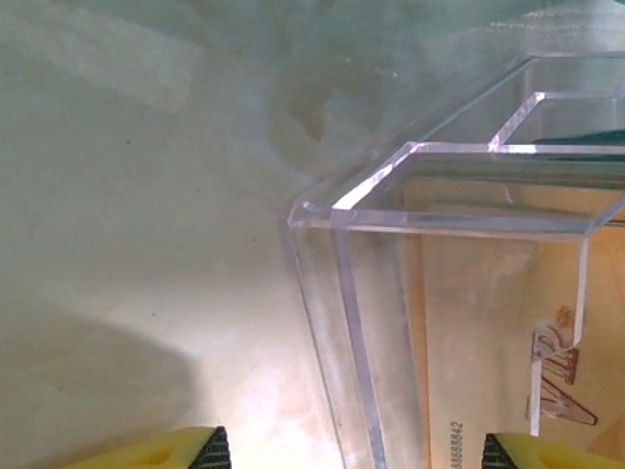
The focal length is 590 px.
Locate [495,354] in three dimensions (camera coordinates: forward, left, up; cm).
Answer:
(11.6, -3.7, -2.4)

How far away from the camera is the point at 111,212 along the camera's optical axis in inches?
3.15

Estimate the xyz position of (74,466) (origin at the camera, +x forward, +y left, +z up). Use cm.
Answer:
(7.7, 3.1, -3.0)

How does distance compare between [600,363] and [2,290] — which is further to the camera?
[600,363]

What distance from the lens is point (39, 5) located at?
6.8 cm

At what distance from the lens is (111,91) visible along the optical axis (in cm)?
7.6

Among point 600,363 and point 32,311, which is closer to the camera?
point 32,311

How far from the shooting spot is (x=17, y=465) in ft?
0.257

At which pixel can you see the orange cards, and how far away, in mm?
(585, 329), 107 mm

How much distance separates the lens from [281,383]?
11.4cm

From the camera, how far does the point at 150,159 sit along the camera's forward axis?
0.270 ft

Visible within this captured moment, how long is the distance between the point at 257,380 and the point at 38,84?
6.3 centimetres

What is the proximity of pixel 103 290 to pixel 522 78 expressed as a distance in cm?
12.7

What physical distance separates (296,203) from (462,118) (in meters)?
0.057

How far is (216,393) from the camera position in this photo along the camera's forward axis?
0.334 ft

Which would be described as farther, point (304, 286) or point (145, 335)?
point (304, 286)

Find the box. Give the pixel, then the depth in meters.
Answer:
[347, 329], 0.124 meters

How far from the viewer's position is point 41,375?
0.256ft

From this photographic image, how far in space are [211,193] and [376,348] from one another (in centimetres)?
5.6
